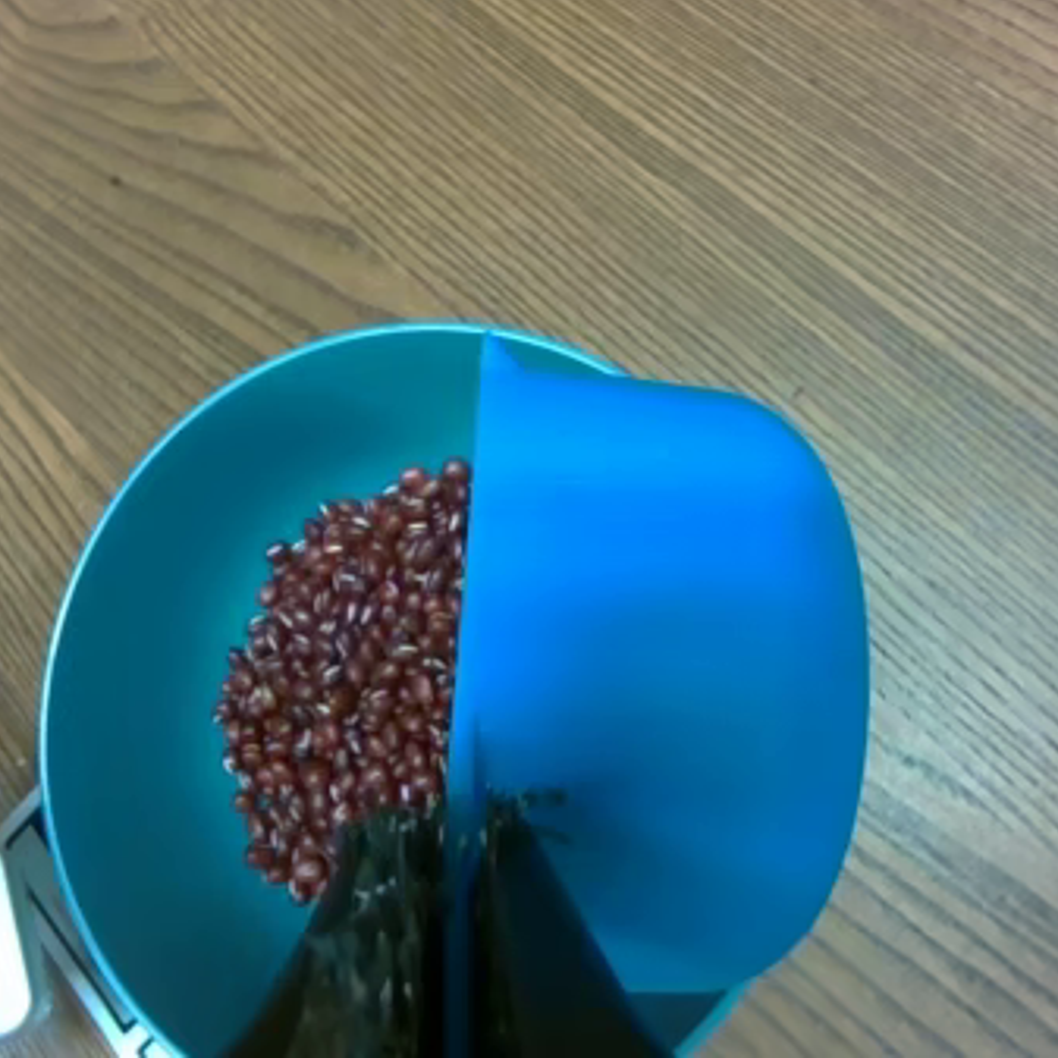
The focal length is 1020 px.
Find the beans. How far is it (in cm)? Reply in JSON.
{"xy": [356, 682], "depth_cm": 25.7}
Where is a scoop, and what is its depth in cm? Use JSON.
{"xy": [654, 667], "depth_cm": 10.0}
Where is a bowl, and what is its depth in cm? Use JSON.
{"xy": [155, 569], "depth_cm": 25.1}
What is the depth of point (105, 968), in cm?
20.8
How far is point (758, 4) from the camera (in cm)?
34.6
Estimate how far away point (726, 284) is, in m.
0.324
